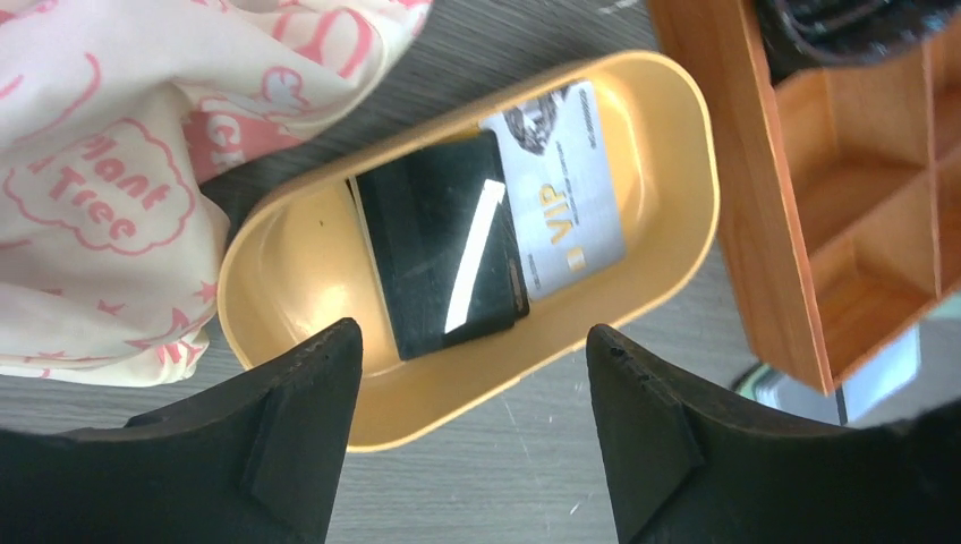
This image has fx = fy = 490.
### Robot, is the black credit card at (432, 195) under 0.1 m from your finger tips?
Yep.

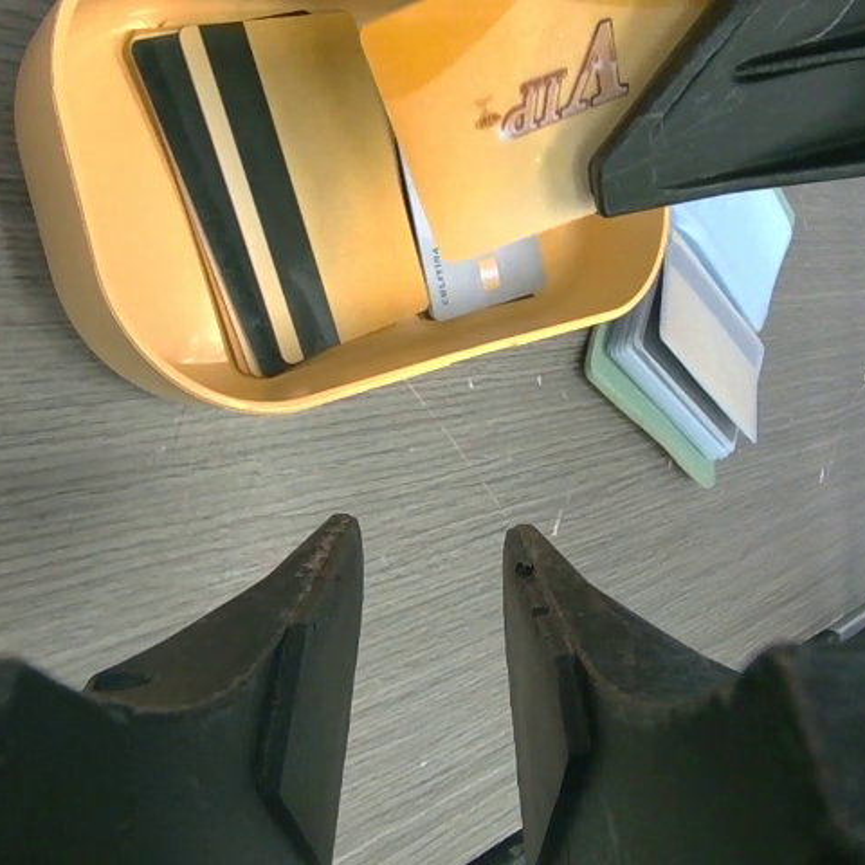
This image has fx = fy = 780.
### Robot, is the yellow dish at (119, 170) under 0.27 m from your finger tips?
Yep.

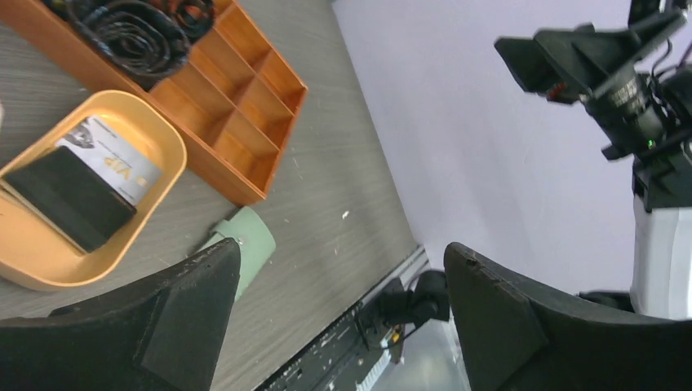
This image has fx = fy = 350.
### Robot, is the pale grey credit card at (128, 171) under 0.2 m from your finger tips?
Nope.

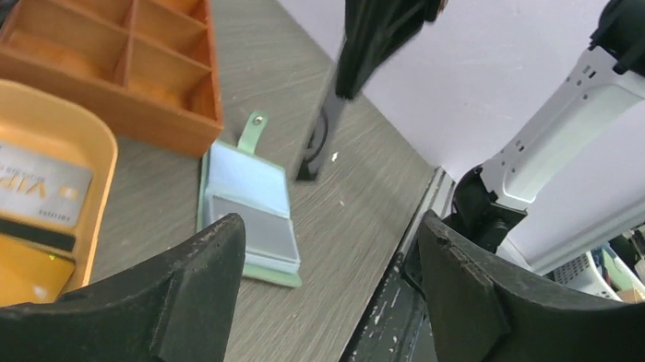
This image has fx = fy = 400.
### Robot, is the yellow oval dish at (4, 110) under 0.2 m from your finger tips?
Nope.

